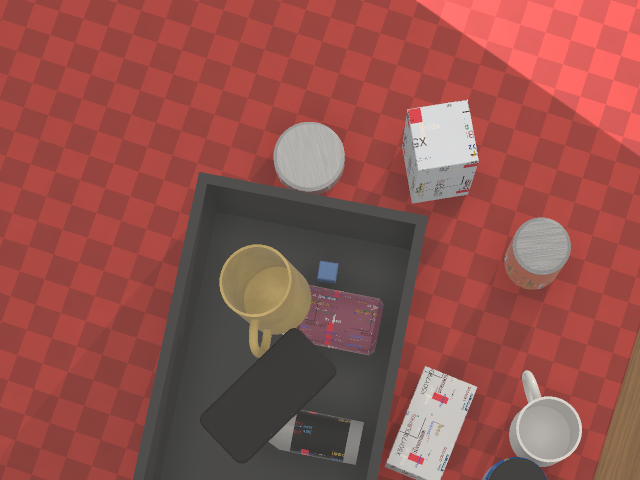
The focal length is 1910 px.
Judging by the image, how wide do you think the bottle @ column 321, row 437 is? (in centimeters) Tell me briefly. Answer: Best guess: 5cm.
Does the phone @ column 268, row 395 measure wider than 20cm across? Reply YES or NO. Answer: NO
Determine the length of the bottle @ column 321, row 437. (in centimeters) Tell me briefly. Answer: Probably 9cm.
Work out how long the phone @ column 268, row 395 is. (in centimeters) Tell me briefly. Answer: About 15cm, I think.
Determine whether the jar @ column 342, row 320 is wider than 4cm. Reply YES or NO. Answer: YES
